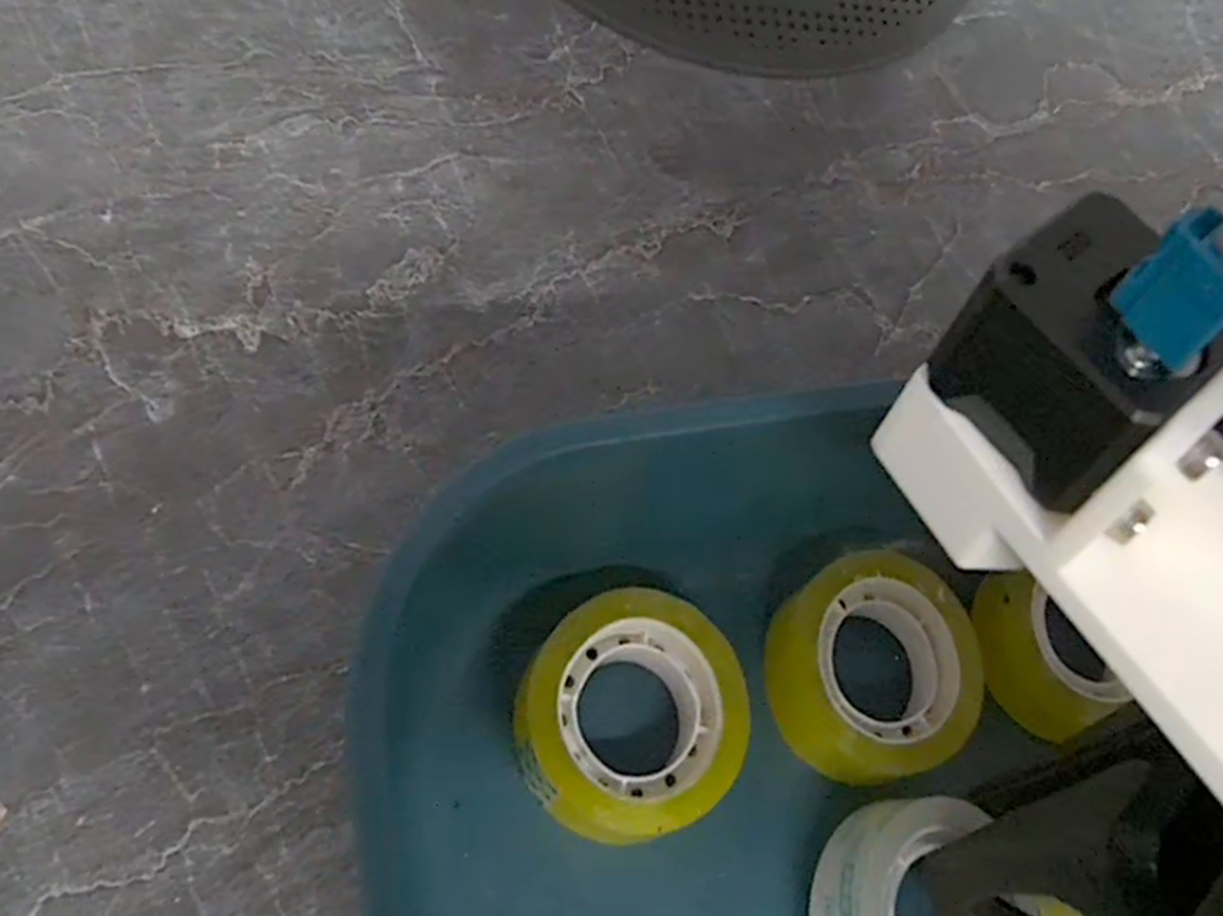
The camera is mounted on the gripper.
For the tape roll at (880, 589), the width is 0.051 m.
The distance from the camera to the tape roll at (880, 589) is 0.279 m.
